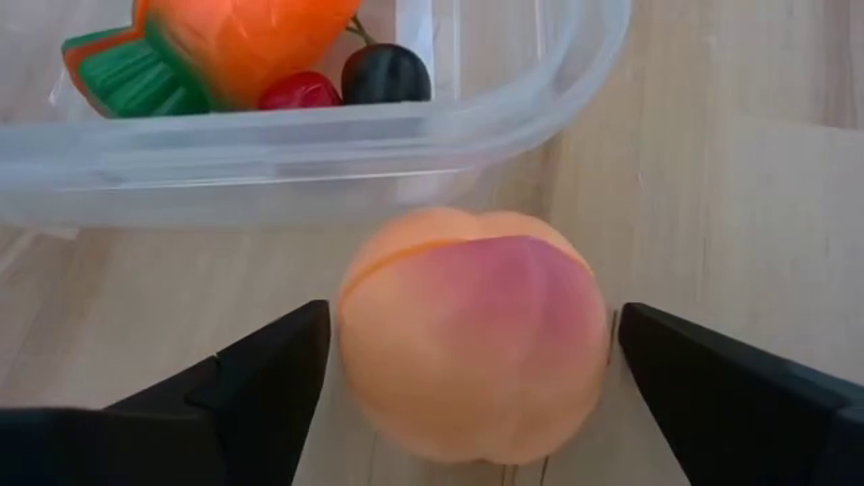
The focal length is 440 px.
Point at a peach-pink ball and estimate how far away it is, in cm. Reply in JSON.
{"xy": [470, 343], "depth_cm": 7.7}
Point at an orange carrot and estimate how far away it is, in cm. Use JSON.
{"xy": [243, 39], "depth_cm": 10.5}
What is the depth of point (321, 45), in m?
0.124
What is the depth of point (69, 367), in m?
0.122
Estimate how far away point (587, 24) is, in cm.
14.2
